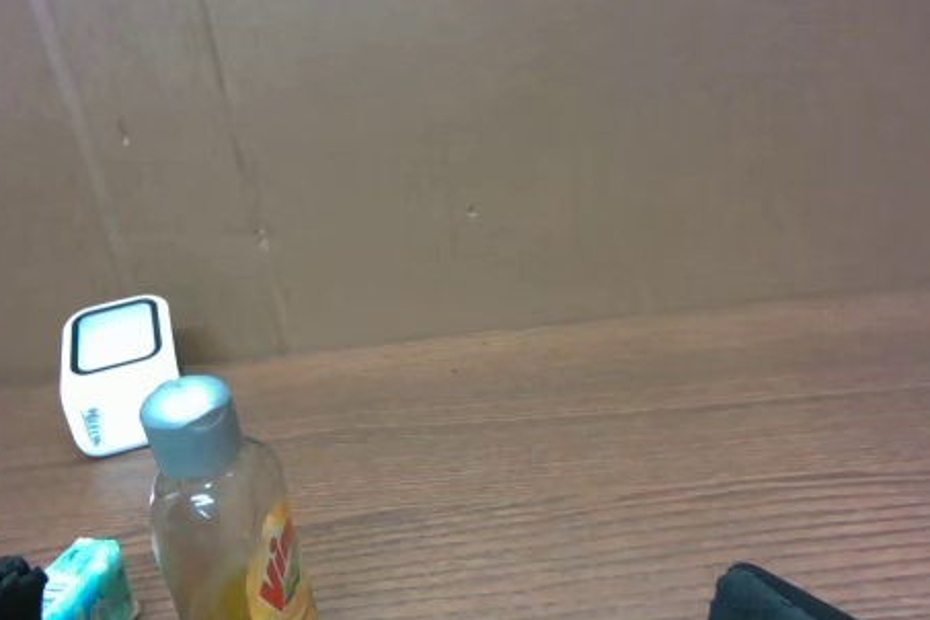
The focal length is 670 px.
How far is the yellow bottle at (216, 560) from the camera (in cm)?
23.5
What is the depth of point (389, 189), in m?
0.586
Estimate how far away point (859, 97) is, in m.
0.525
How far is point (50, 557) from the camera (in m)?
0.421
